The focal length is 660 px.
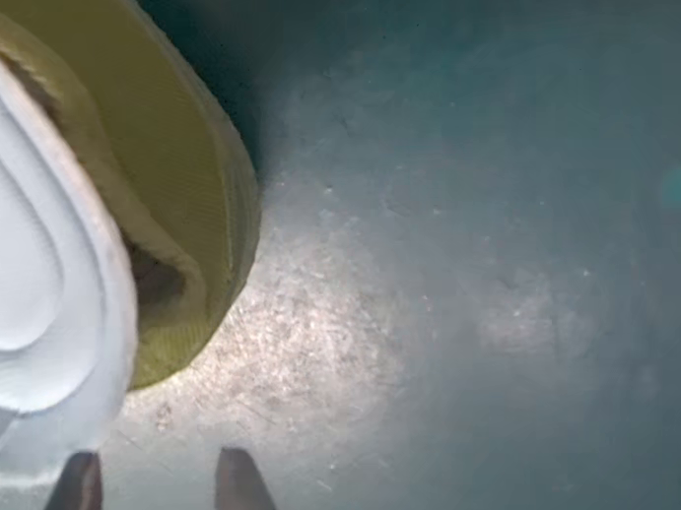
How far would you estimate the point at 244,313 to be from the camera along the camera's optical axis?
7.64 inches

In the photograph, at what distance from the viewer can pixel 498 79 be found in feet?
0.577

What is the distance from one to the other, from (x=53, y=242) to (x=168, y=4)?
0.244 ft

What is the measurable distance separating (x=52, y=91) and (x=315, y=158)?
9.2 cm

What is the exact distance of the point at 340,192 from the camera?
183 mm

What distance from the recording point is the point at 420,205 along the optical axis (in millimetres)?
185

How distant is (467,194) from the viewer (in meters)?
0.185

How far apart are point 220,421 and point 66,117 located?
4.91 inches

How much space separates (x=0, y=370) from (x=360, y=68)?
0.109 meters

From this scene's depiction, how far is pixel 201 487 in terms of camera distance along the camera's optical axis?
0.699 feet

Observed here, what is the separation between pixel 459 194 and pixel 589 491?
3.25 inches

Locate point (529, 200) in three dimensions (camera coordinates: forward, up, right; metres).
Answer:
(0.187, 0.014, 0.044)

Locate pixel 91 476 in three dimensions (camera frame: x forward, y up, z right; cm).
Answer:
(9.6, -3.0, -3.6)

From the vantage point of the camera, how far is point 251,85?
17.2 centimetres

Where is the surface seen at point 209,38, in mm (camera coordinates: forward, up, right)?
(167, 52, -33)

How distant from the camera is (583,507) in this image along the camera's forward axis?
0.217 metres

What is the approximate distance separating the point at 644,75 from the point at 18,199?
0.145 meters

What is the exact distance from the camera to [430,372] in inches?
7.91
